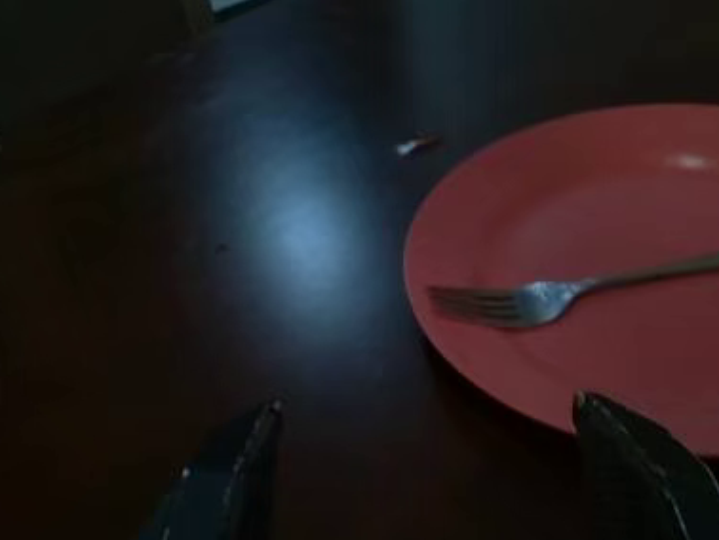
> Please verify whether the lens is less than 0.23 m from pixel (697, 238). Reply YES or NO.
NO
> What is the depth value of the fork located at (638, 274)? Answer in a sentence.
In camera coordinates, the fork located at (638, 274) has a depth of 0.309 m.
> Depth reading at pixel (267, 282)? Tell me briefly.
The range from the camera to pixel (267, 282) is 0.359 m.
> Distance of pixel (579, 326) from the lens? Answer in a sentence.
The distance from the camera to pixel (579, 326) comes out to 0.299 m.
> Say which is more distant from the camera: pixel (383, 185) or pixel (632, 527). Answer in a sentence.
Comparing how far pixel (383, 185) and pixel (632, 527) are from the camera, the farther is pixel (383, 185).
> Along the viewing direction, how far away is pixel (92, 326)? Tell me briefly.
Measured from the camera, pixel (92, 326) is 0.356 m away.
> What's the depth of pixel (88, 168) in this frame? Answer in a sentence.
The distance from the camera to pixel (88, 168) comes out to 0.481 m.
